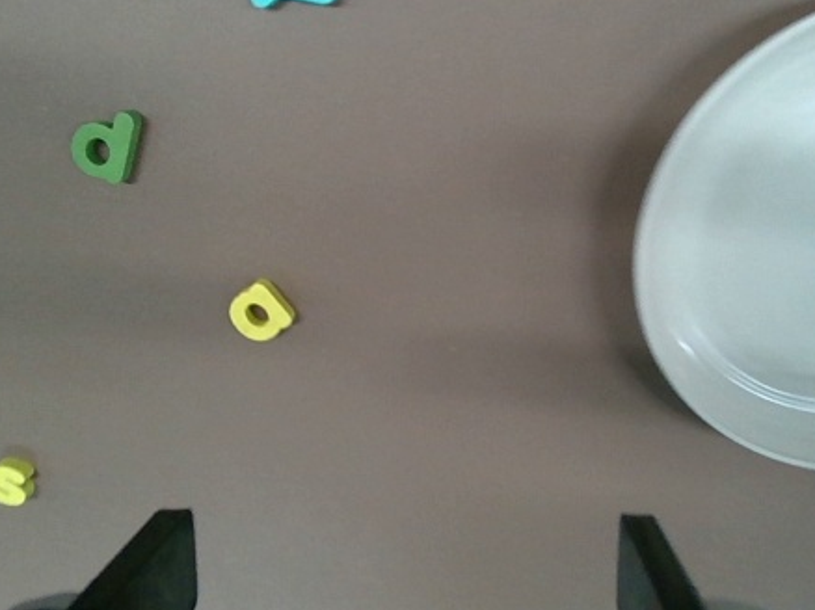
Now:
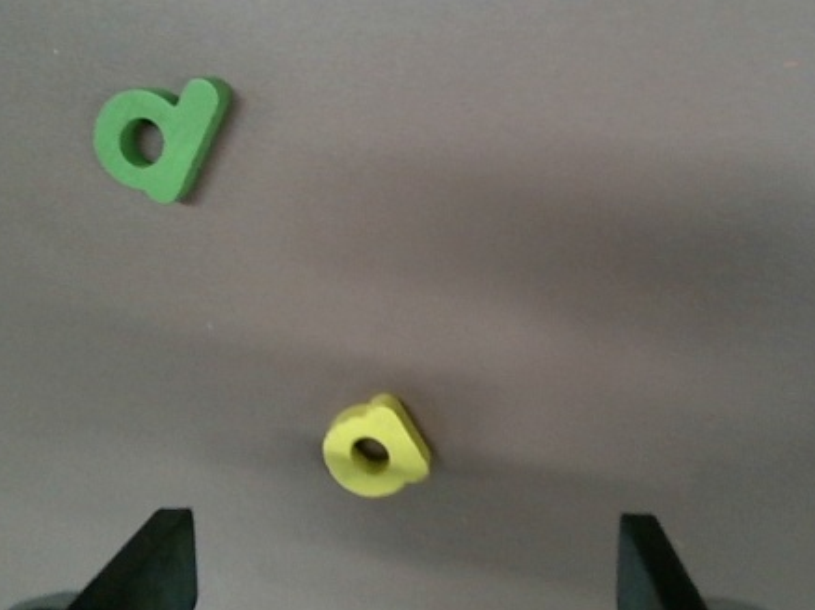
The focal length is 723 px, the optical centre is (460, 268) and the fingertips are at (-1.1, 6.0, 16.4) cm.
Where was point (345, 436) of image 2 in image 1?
[240, 304]
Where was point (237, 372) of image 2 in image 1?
[174, 277]
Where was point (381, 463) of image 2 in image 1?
[264, 319]
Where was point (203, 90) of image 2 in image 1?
[125, 118]
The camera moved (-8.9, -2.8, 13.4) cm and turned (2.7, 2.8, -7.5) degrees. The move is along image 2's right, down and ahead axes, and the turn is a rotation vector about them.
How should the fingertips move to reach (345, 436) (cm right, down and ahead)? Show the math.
Same point in image 1: (240, 304)
Lens distortion: small
Without the rotation = (240, 304) rotated by (-2.7, -2.8, 7.5) degrees = (195, 307)
Disparity in x = 195 − 345 = -150 px
Pixels from centre = 195 − 460 = -265 px
Depth = (focal length × move right − pixels from centre × move ahead) ÷ disparity = (723 × (-8.9) − (-265) × 13.4) ÷ (-150) = (-6434.7 − (-3551)) ÷ (-150) = -2883.7 ÷ (-150) = 19.2 cm
Right of the camera = (x − centre x) × depth ÷ focal length = (345 − 460) × 19.2 ÷ 723 = -3.1 cm
Down from the camera = (y − centre y) × depth ÷ focal length = (436 − 268) × 19.2 ÷ 723 = 4.5 cm
Offset = (right, down, depth) − fingertips = (-3.1, 4.5, 19.2) − (-1.1, 6.0, 16.4) = (-2.0, -1.5, 2.8) cm
Is that point where the fingertips would close? no
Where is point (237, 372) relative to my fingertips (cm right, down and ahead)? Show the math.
Same point in image 1: (174, 277)
Lens distortion: small
Without the rotation = (174, 277) rotated by (-2.7, -2.8, 7.5) degrees = (131, 271)
Disparity in x = 131 − 237 = -106 px
Pixels from centre = 131 − 460 = -329 px
Depth = (focal length × move right − pixels from centre × move ahead) ÷ disparity = (723 × (-8.9) − (-329) × 13.4) ÷ (-106) = (-6434.7 − (-4408.6)) ÷ (-106) = -2026.1 ÷ (-106) = 19.1 cm
Right of the camera = (x − centre x) × depth ÷ focal length = (237 − 460) × 19.1 ÷ 723 = -5.9 cm
Down from the camera = (y − centre y) × depth ÷ focal length = (372 − 268) × 19.1 ÷ 723 = 2.7 cm
Offset = (right, down, depth) − fingertips = (-5.9, 2.7, 19.1) − (-1.1, 6.0, 16.4) = (-4.8, -3.3, 2.7) cm
Is that point where the fingertips would close? no
